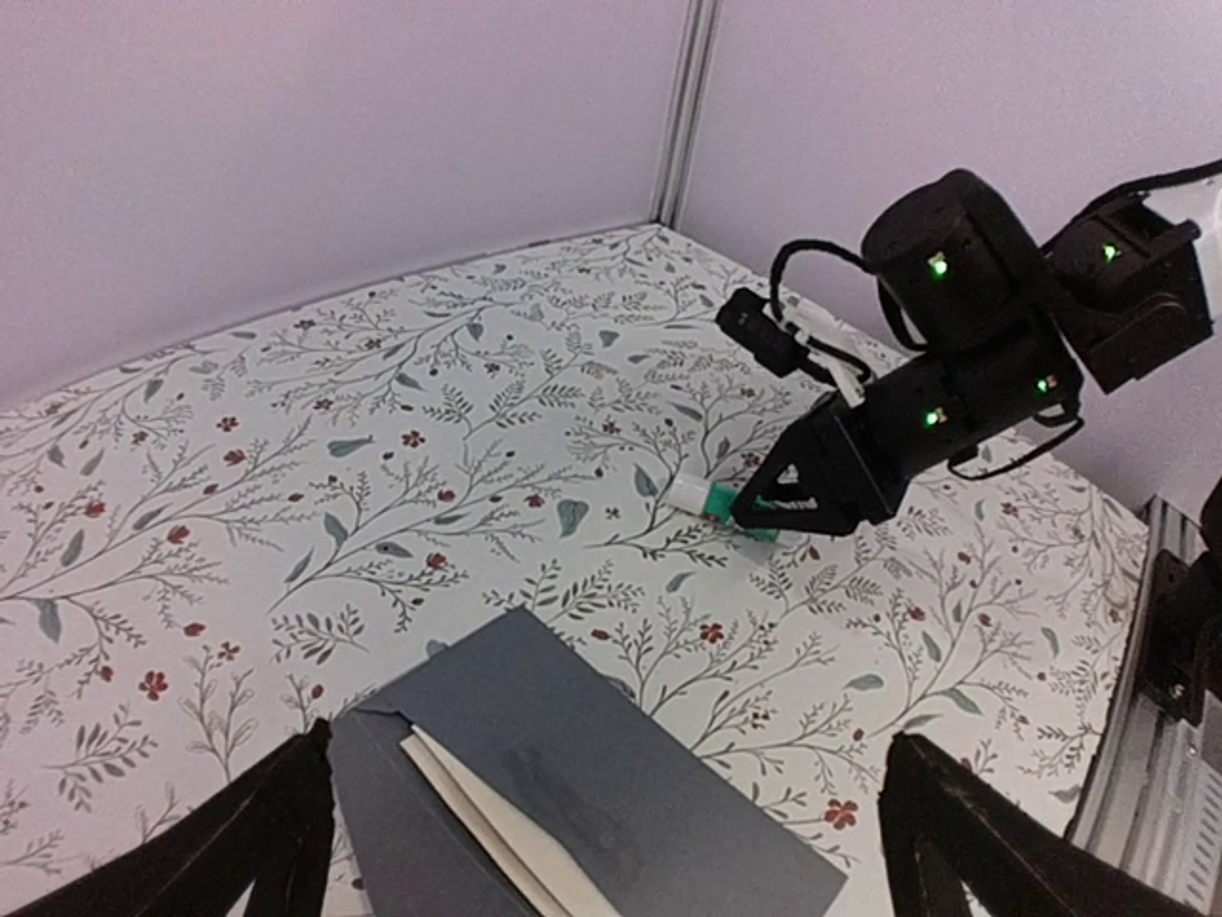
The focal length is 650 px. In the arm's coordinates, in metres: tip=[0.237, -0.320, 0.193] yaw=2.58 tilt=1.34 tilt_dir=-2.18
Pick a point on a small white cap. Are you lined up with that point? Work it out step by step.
Small white cap: pixel (690, 491)
Where the gripper would land if lowered vertically: below the picture
Error right in the picture: about 0.086 m
Error up in the picture: about 0.273 m
Picture right, in the arm's axes = (cos(yaw), sin(yaw)) = (cos(2.58), sin(2.58)) = (-0.846, 0.533)
Picture up, in the arm's axes = (-sin(yaw), cos(yaw)) = (-0.533, -0.846)
Move = error right * picture right + error up * picture up = 0.086 * (-0.846, 0.533) + 0.273 * (-0.533, -0.846) = (-0.218, -0.185) m
Target = tip + move = (0.237, -0.320) + (-0.218, -0.185) = (0.019, -0.505) m
Distance to move = sqrt((-0.218)^2 + (-0.185)^2) = 0.286 m
Lined up (within 0.02 m)? 0.286 >= 0.02, so no
